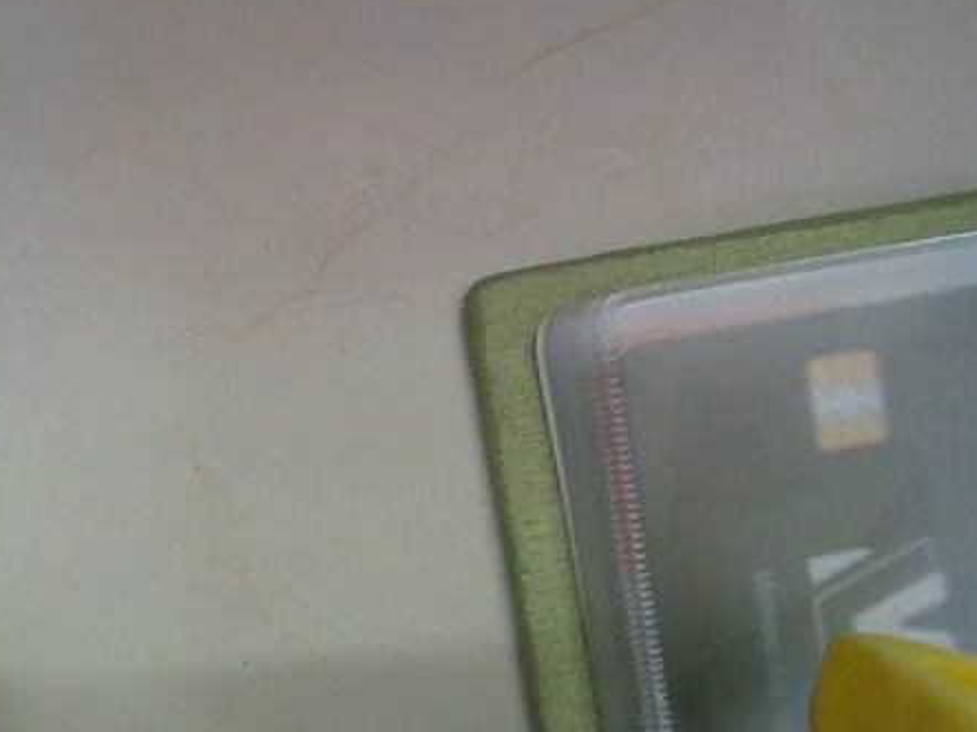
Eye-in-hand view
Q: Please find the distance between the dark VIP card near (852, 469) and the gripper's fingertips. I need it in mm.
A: 60 mm
